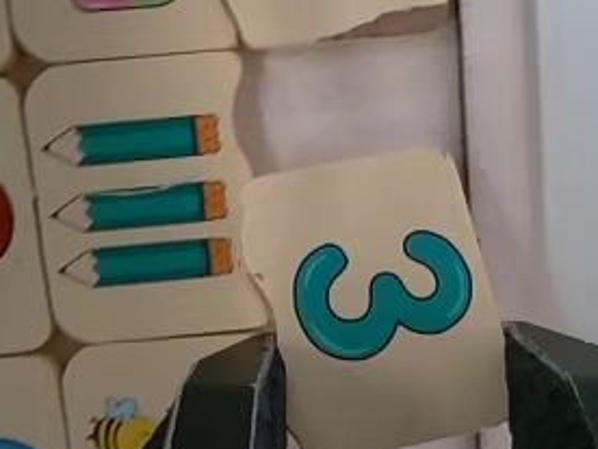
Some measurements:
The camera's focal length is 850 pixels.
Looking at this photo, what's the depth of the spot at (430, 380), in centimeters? Around 9.5 centimeters.
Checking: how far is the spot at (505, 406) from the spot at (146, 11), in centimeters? Around 6.3 centimeters.
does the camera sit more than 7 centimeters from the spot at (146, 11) Yes.
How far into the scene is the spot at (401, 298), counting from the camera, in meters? Around 0.097 meters.
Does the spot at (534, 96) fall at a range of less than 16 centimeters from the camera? Yes.
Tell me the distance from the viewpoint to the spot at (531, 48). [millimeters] Around 110 millimeters.
